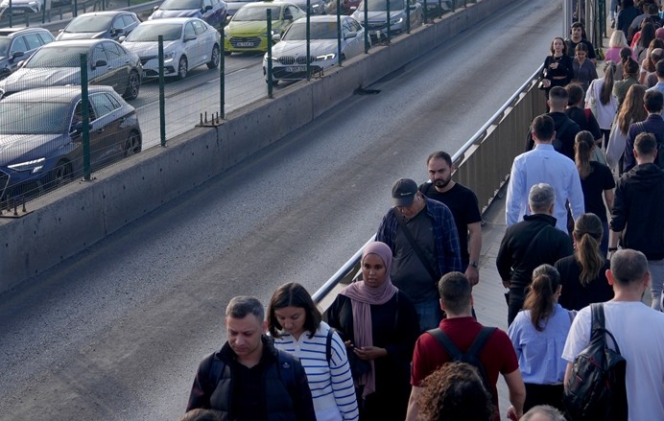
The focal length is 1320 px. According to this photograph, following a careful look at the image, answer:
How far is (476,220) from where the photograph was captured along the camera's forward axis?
31.8 feet

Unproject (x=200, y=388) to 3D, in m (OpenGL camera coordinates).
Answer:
(-0.61, -0.83, -6.19)

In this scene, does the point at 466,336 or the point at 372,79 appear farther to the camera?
the point at 372,79

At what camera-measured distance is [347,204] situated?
18.1 m

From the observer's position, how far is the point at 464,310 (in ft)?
21.9

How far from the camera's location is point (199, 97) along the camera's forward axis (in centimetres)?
2158

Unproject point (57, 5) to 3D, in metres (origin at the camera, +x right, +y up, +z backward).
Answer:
(-10.25, 7.66, -50.18)

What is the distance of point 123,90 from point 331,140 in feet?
22.1

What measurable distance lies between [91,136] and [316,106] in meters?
8.23

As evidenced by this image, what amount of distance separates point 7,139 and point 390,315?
11084mm

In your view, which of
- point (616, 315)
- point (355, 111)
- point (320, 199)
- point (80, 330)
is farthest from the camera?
point (355, 111)

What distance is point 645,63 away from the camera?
47.2ft

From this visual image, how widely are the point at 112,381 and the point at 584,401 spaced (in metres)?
6.31

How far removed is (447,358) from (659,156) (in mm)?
3959

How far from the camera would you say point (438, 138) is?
73.5 feet

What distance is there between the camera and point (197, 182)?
19.4 metres

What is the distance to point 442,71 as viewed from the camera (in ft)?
101

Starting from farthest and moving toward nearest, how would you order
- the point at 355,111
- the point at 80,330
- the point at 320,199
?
the point at 355,111, the point at 320,199, the point at 80,330

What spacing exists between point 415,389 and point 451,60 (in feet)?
86.9

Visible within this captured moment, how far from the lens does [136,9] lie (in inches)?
2057

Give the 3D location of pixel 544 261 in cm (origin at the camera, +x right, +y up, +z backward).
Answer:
(136, -33, -844)

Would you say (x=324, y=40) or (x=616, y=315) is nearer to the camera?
(x=616, y=315)

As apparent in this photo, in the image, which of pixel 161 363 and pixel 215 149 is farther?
pixel 215 149
